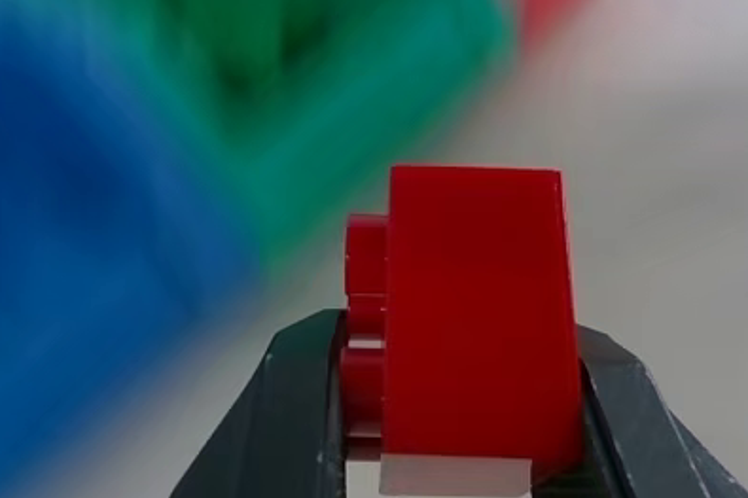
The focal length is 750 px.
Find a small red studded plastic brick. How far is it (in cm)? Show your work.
Location: (474, 313)
Edges: (461, 167), (461, 495)
Size in pixels = 495 - 167 = 328 px
Actual size ~ 3.6 cm
Distance from the camera = focal length * actual size / size in pixels = 750 * 3.6 / 328 = 8.2 cm
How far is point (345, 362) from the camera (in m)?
0.078
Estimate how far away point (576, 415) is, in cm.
7.2
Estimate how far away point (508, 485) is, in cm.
8.0
